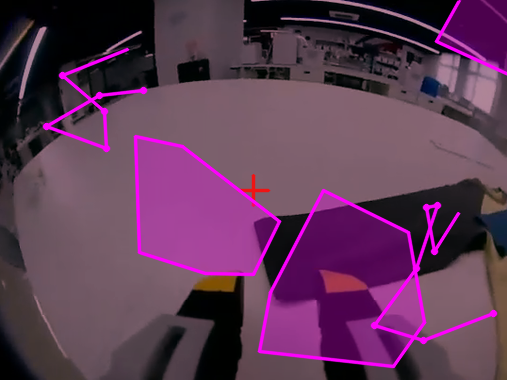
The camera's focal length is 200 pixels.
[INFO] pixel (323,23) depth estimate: 4096 mm
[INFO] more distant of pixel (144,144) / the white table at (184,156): Pixel (144,144)
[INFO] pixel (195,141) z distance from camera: 378 mm
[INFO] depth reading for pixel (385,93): 1784 mm
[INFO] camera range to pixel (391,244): 162 mm
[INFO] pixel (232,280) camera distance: 100 mm
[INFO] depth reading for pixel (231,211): 221 mm
